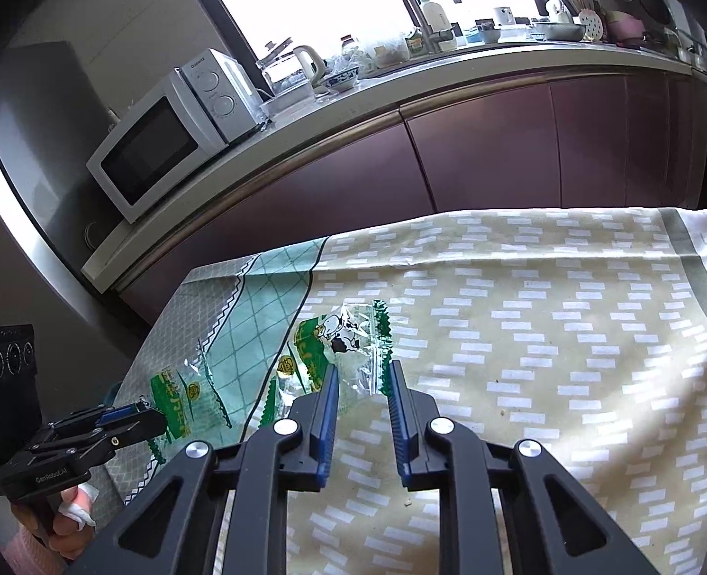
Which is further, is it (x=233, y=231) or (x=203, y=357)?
(x=233, y=231)

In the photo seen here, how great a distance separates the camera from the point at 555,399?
0.101m

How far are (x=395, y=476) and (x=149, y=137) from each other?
2.603 ft

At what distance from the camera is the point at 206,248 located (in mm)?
519

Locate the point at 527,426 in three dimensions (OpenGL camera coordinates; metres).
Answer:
(0.075, -0.059, -0.099)

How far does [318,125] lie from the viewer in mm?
416

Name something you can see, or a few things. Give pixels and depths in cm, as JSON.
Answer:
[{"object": "kettle", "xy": [307, 63], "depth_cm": 69.6}, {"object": "white microwave", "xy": [155, 143], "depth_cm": 52.4}]

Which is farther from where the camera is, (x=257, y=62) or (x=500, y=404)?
(x=257, y=62)

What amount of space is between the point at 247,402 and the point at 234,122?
2.075ft

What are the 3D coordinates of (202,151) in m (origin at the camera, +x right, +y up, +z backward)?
(-0.353, 0.320, -0.560)

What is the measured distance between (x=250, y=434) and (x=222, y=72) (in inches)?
27.61

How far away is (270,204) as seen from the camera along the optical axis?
19.41 inches

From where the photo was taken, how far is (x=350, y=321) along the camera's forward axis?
0.134 m

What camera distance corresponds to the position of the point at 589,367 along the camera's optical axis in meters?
0.100

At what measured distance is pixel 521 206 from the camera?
0.568m

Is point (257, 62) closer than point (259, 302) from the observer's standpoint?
No

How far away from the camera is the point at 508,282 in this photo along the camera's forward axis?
0.152 m

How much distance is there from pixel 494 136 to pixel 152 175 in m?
0.795
